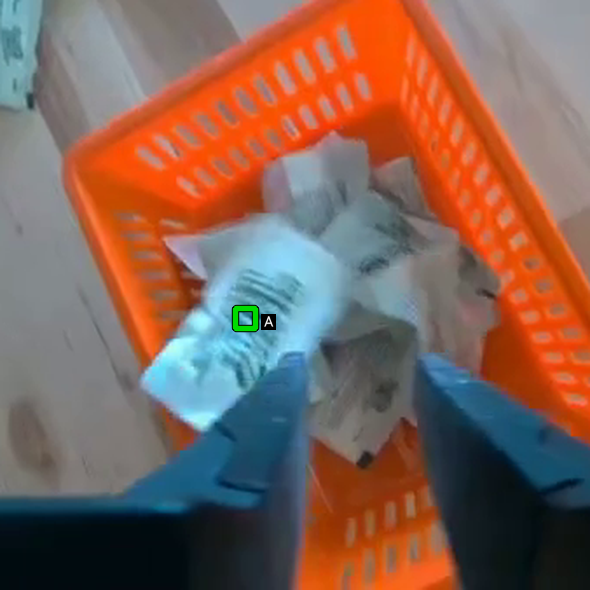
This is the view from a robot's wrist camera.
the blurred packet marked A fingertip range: 57 millimeters
